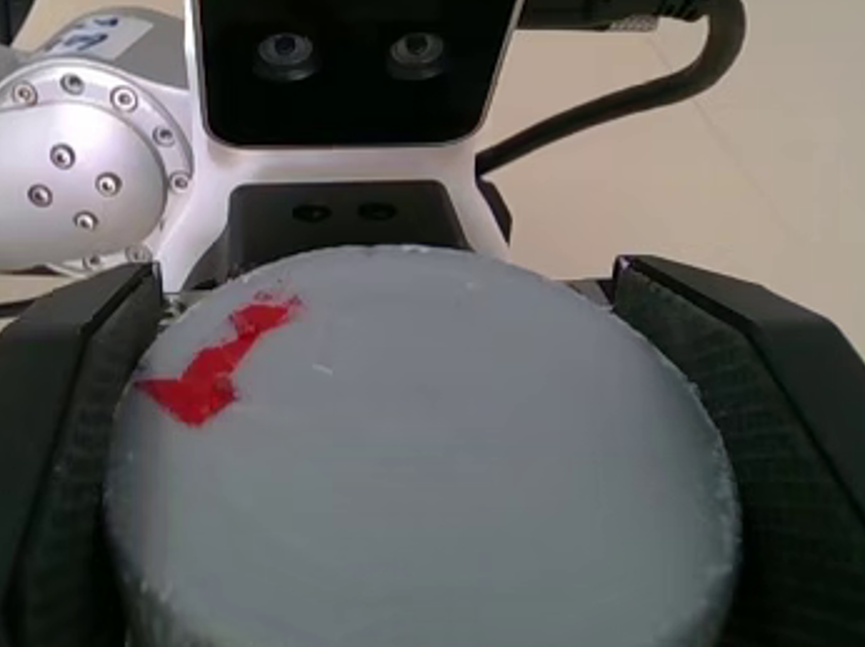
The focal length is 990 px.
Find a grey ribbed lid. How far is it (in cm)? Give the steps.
Location: (428, 565)
Endpoints: (108, 523), (736, 523)
Size in the image = 736 - 108 = 628 px
Real size ≈ 4.5 cm
Depth = focal length · real size / size in the image = 990 · 4.5 / 628 = 7.1 cm
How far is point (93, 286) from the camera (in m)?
0.088
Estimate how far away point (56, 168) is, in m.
0.222
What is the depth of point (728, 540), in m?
0.069
